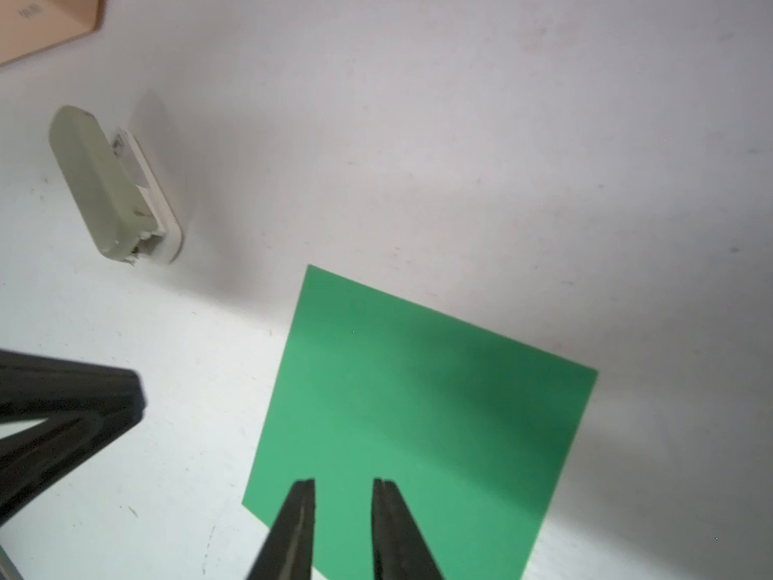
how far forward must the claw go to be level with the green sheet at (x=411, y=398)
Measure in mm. 46
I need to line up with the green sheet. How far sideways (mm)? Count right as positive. 29
